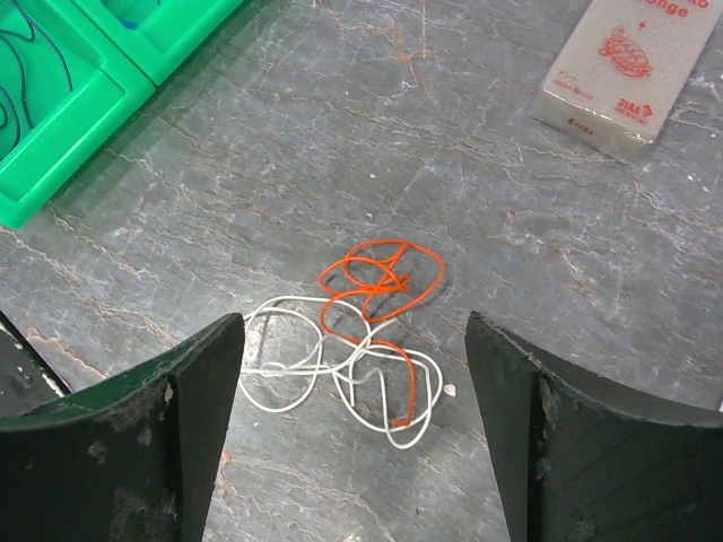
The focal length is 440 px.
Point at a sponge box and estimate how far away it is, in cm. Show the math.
Pixel: (613, 84)
Endpoints: (575, 30), (681, 86)
Apparent size = sqrt((681 - 575)**2 + (86 - 30)**2) = 120 px
Real size ~ 6.7 cm
Distance from the camera = focal length * real size / apparent size = 440 * 6.7 / 120 = 24.6 cm
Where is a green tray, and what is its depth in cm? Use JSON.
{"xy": [71, 123], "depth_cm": 25.4}
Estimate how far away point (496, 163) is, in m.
0.272
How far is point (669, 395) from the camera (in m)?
0.234
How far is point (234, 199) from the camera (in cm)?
27.9
